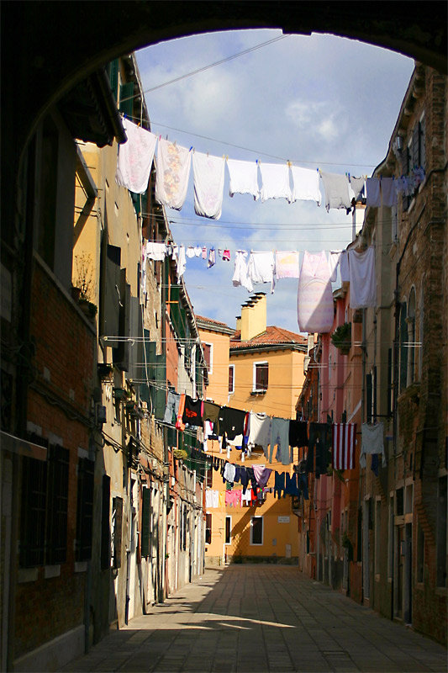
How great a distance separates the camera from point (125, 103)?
701 inches

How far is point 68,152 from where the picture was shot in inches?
481

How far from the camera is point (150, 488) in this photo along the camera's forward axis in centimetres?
2328

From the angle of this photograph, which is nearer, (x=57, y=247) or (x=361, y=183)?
(x=57, y=247)

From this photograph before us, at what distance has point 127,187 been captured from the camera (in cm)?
1562

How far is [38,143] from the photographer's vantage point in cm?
1032

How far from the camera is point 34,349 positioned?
384 inches

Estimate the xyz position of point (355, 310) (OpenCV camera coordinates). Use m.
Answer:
(3.96, -0.77, 29.12)

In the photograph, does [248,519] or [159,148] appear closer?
[159,148]

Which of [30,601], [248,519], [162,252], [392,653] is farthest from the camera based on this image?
[248,519]

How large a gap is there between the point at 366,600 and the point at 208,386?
113 feet

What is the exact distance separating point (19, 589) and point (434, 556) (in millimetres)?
8487

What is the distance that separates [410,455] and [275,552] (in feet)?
141

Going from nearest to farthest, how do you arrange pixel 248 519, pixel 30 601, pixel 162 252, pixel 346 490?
pixel 30 601, pixel 162 252, pixel 346 490, pixel 248 519

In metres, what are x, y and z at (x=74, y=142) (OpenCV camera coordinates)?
(-1.92, -2.49, 12.41)

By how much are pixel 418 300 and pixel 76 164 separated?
26.6ft

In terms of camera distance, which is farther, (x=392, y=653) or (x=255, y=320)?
(x=255, y=320)

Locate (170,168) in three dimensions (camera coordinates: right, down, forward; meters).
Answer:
(-0.88, -2.73, 15.72)

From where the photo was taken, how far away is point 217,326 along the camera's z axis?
191ft

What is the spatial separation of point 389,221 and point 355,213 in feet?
30.7

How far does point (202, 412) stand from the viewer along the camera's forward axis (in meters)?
25.0

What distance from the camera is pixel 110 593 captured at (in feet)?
52.5

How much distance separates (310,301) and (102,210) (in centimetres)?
856
